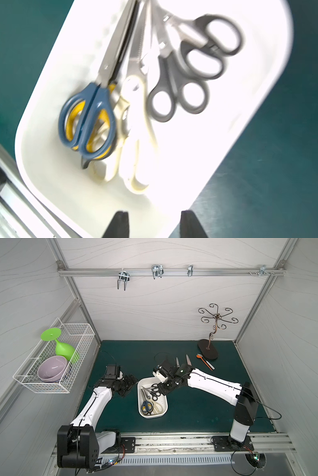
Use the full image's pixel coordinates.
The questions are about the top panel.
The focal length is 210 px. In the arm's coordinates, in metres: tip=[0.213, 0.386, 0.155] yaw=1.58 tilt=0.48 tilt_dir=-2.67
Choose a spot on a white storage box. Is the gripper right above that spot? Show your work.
White storage box: at (248, 5)
Spot straight below the gripper: (176, 154)
Error right in the picture: about 0.064 m
Error up in the picture: about 0.134 m
Picture right, in the arm's axes = (cos(yaw), sin(yaw)) = (cos(1.58), sin(1.58)) = (-0.009, 1.000)
Picture up, in the arm's axes = (-sin(yaw), cos(yaw)) = (-1.000, -0.009)
Move = error right * picture right + error up * picture up = 0.064 * (-0.009, 1.000) + 0.134 * (-1.000, -0.009) = (-0.135, 0.063) m
New position = tip + move = (0.213, 0.386) + (-0.135, 0.063) = (0.078, 0.449) m
Length of the move = sqrt((-0.135)^2 + 0.063^2) = 0.149 m
Lined up (within 0.02 m)? 0.149 >= 0.02, so no
